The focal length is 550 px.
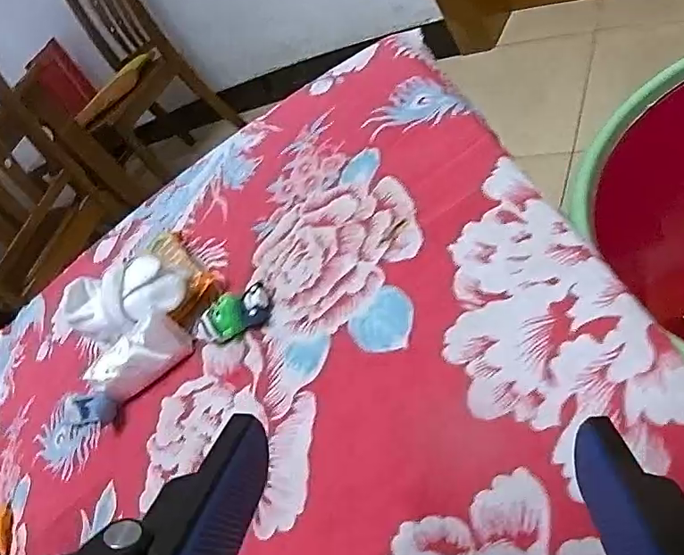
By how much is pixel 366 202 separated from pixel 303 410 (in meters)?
0.129

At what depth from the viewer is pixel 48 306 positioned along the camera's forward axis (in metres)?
0.526

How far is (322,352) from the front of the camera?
10.30 inches

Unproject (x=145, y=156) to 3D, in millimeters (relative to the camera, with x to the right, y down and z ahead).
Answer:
(-668, -399, 1731)

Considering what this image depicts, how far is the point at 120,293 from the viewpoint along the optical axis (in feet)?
1.054

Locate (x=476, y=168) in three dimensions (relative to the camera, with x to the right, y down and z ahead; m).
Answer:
(0.070, -0.058, 0.282)

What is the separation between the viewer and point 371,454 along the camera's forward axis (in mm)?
212

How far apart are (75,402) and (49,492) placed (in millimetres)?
70

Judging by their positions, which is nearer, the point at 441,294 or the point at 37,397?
the point at 441,294

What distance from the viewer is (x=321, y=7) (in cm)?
154.9

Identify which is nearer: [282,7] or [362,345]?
[362,345]

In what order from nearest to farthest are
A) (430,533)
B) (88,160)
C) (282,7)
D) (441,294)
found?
(430,533) → (441,294) → (88,160) → (282,7)

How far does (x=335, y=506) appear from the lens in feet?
0.673

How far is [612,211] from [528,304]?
0.371ft

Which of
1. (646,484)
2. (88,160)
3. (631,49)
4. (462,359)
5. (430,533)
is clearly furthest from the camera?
(88,160)

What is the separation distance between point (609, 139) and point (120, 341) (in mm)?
311

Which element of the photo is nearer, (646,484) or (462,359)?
(646,484)

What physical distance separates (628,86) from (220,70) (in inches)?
57.70

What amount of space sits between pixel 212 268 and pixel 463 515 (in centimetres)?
25.0

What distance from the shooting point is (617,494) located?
0.266ft

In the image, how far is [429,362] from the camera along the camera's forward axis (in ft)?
0.733

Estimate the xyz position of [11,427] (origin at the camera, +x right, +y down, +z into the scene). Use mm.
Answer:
(-309, 133, 424)

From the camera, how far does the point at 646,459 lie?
14.9 centimetres
